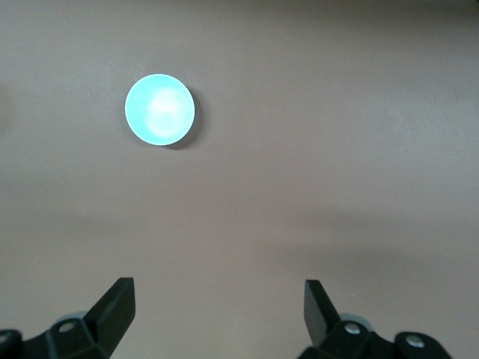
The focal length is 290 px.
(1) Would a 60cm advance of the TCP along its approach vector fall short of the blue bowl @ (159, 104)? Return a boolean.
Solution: false
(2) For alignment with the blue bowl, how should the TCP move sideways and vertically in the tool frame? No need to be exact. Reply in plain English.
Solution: Centering the claw on the blue bowl means moving it 14cm left and 16cm up.
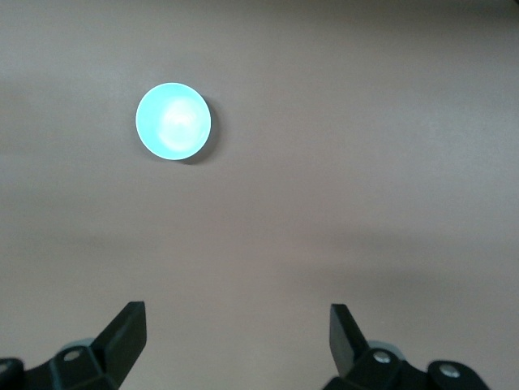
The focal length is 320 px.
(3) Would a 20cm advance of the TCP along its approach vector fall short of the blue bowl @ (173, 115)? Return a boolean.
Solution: true
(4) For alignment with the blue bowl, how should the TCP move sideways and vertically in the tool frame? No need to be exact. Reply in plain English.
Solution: Centering the claw on the blue bowl means moving it 13cm left and 15cm up.
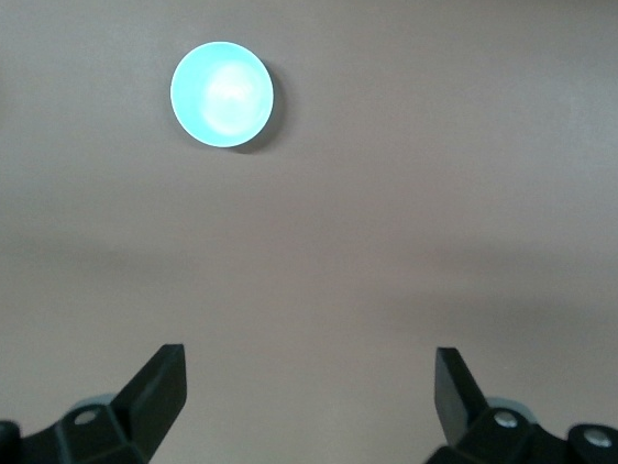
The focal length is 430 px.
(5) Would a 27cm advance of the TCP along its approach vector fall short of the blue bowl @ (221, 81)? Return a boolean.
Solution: true
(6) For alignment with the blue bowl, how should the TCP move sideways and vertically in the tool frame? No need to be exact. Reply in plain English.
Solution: Centering the claw on the blue bowl means moving it 14cm left and 17cm up.
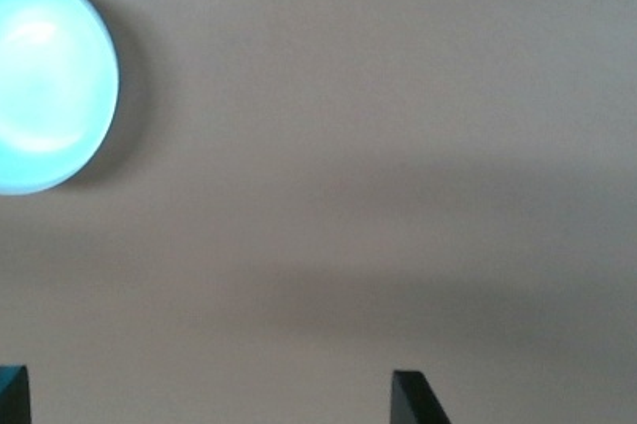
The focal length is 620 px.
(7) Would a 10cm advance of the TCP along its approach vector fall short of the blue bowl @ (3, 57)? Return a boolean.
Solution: true
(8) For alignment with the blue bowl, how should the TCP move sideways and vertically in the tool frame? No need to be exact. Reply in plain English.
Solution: Centering the claw on the blue bowl means moving it 14cm left and 10cm up.
